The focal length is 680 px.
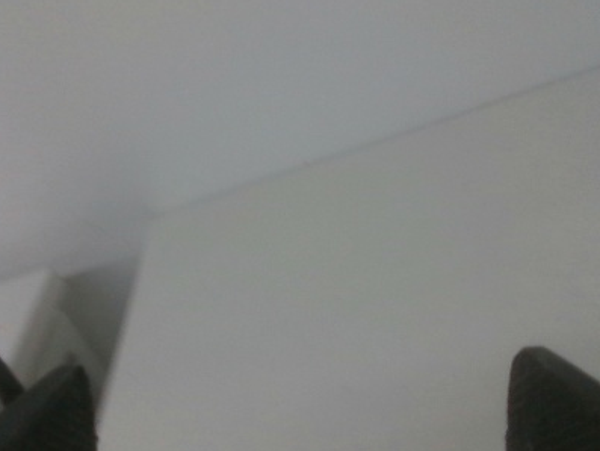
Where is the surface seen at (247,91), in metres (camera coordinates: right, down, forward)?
(-0.050, -0.126, 0.644)

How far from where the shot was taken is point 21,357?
0.578 meters

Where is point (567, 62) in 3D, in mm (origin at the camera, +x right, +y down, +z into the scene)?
(251, -153, 655)

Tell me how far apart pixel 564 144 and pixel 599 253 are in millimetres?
146

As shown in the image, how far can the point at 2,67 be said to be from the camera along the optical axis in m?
0.620

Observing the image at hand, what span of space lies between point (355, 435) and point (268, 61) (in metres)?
0.359

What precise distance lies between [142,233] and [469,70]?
14.56 inches

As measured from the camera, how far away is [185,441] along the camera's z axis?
0.457 meters

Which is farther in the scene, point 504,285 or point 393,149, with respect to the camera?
point 393,149

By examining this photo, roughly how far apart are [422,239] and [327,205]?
12.1cm

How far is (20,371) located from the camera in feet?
1.870

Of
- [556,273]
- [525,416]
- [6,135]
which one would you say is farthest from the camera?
[6,135]

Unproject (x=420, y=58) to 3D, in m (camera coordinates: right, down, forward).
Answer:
(0.112, -0.154, 0.639)

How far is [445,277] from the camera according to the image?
1.619 feet

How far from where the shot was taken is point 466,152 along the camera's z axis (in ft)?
2.030

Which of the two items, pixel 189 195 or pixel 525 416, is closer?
pixel 525 416

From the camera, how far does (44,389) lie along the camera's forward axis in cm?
10.4

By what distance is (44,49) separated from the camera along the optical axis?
61.3 cm

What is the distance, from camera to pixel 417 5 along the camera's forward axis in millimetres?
611

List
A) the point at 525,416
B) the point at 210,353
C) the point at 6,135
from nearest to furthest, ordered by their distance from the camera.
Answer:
the point at 525,416 < the point at 210,353 < the point at 6,135

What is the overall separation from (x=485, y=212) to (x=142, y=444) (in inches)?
12.11

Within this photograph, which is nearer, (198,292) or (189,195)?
(198,292)

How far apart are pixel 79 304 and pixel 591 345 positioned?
0.559 m
